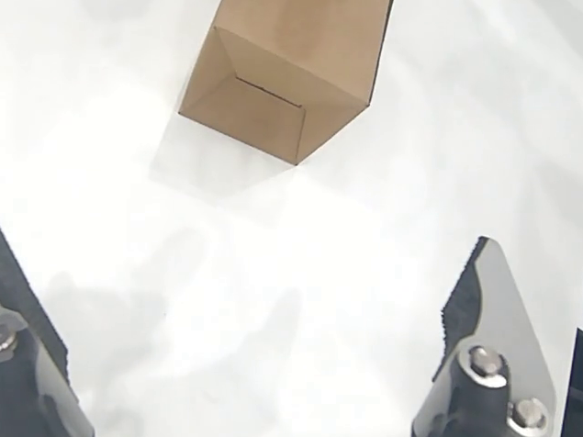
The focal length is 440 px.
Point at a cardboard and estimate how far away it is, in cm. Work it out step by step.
Location: (287, 62)
Edge pixels: (220, 2), (378, 66)
Size in pixels = √((378 - 220)² + (66 - 2)²) = 170 px
Real size ≈ 8.2 cm
Distance from the camera = focal length × real size / size in pixels = 440 × 8.2 / 170 = 21.2 cm
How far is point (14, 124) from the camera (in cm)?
22.3
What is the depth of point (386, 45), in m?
0.338
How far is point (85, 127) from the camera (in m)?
0.237
